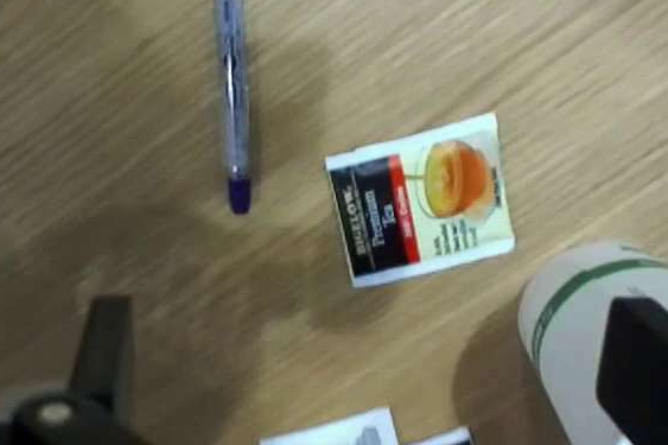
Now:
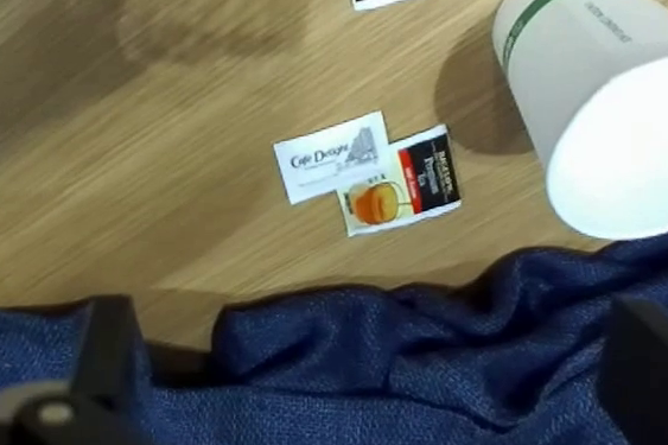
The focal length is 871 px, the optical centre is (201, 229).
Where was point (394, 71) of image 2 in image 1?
[402, 361]
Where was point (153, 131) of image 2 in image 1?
hidden
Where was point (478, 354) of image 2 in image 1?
out of view
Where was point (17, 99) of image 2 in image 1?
out of view
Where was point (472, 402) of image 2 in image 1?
out of view
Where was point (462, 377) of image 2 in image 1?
out of view
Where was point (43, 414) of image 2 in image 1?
on the gripper
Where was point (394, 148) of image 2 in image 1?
out of view
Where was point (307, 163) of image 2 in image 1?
out of view
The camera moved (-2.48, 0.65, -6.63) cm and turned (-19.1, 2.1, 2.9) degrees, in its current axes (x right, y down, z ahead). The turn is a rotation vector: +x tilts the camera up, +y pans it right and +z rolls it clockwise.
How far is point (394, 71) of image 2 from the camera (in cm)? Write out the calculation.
In image 1: (402, 361)
Lens distortion: small
Without the rotation = (402, 361) rotated by (19.1, -2.1, -2.9) degrees = (369, 58)
Disparity in x = 369 − 394 = -25 px
Pixels from centre = 369 − 201 = 168 px
Depth = (focal length × move right − pixels from centre × move ahead) ÷ disparity = (871 × (-2.48) − 168 × (-6.63)) ÷ (-25) = (-2160.08 − (-1113.84)) ÷ (-25) = -1046.24 ÷ (-25) = 41.8 cm
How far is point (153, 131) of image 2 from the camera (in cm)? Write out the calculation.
In image 1: hidden, so can't triangulate
Depth by eye ≈ 43.2 cm
